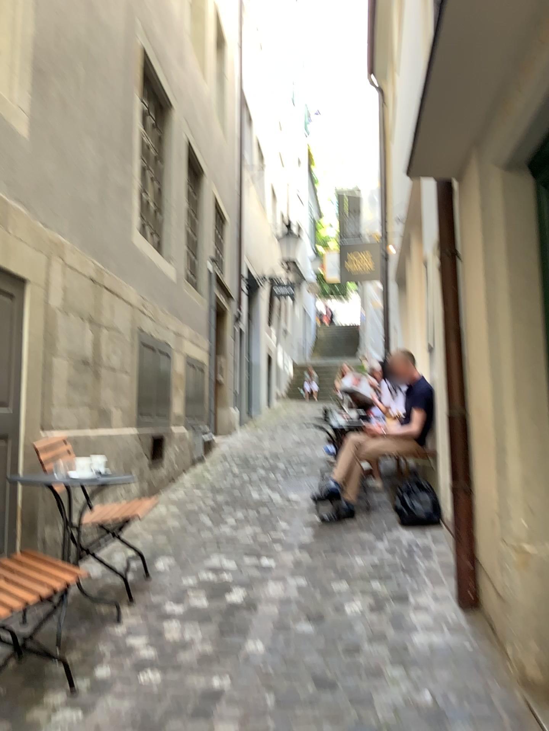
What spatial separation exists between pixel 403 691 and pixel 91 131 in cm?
392

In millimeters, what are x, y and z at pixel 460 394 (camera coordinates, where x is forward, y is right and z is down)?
(3223, 977, 162)

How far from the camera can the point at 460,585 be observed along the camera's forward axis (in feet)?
10.3

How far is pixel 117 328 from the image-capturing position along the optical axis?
4.81m

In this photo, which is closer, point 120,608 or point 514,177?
point 514,177

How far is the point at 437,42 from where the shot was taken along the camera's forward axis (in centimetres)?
211

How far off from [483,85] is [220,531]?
3589 millimetres

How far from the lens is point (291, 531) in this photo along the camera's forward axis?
4.77 meters

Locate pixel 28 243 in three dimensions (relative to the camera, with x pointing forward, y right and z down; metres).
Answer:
(3.34, -1.36, -0.66)

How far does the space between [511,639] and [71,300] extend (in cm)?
313

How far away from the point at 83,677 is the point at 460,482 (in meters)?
2.00

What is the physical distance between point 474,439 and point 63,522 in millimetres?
2092

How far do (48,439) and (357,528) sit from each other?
8.56ft

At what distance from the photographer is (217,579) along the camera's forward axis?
3.69m

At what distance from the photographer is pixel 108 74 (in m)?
4.55

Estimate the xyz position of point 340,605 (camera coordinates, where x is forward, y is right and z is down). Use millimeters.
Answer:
(3258, 345, 1296)

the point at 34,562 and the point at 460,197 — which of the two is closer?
the point at 34,562

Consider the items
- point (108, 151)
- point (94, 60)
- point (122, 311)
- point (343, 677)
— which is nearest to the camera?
point (343, 677)

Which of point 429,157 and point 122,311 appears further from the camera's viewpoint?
point 122,311

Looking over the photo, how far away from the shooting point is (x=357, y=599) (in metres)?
3.31

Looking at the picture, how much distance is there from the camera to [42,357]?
3510 mm

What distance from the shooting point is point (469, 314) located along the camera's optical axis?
3088 millimetres

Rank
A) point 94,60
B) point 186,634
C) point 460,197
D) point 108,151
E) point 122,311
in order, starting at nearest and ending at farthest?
point 186,634, point 460,197, point 94,60, point 108,151, point 122,311
